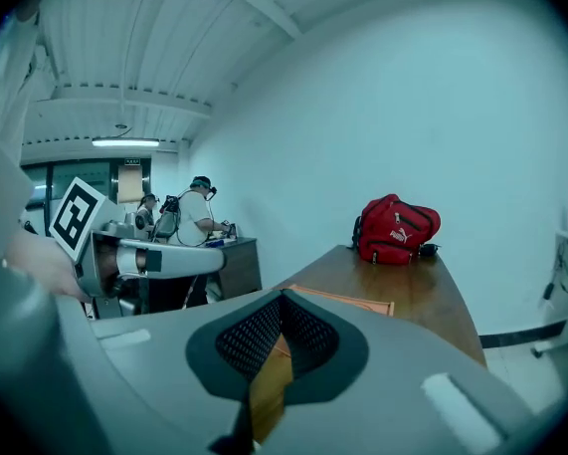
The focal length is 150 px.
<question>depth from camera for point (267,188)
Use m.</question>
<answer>around 1.37 m</answer>
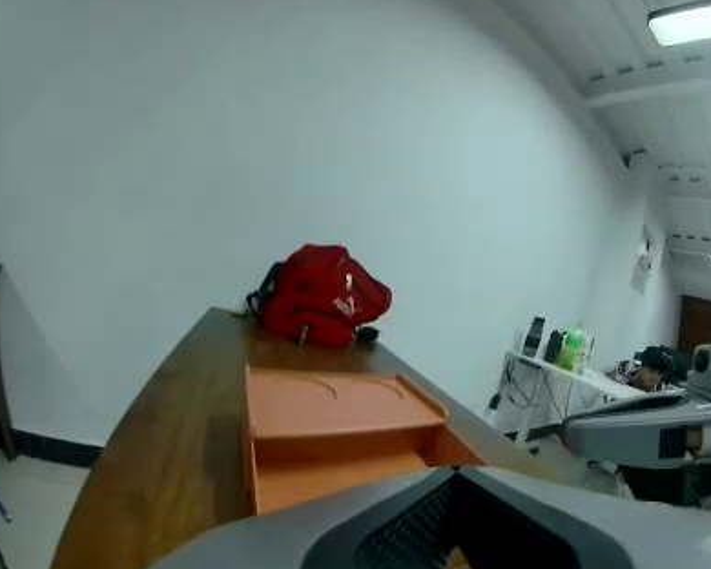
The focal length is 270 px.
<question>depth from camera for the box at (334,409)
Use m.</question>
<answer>around 0.32 m</answer>
